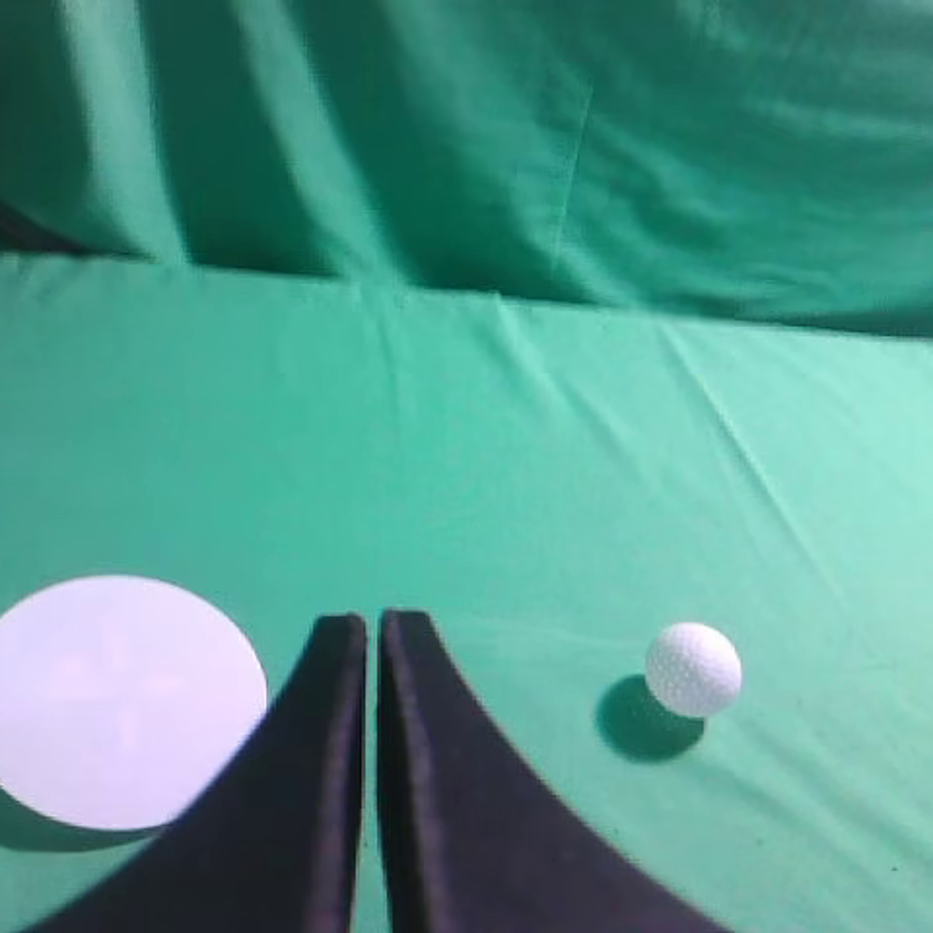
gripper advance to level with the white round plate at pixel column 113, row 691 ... 8.8 inches
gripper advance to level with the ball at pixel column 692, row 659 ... 9.8 inches
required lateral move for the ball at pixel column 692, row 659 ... right
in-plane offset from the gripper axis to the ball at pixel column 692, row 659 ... 5.4 inches to the right and 6.6 inches down
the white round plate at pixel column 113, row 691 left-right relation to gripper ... left
